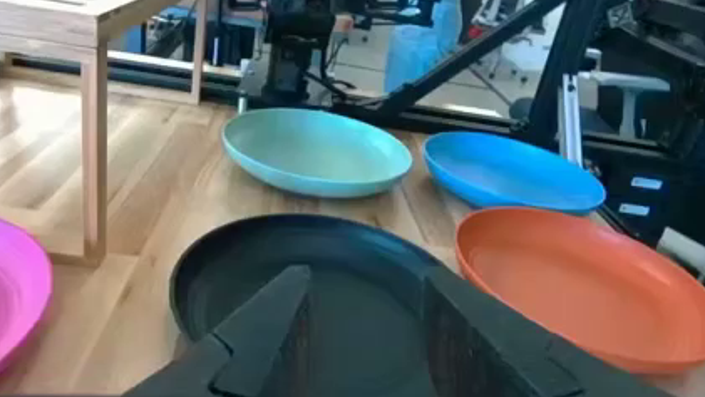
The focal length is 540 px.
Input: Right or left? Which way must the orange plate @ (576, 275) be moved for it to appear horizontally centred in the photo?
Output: left
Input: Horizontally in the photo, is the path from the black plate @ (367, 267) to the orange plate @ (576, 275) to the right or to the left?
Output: right
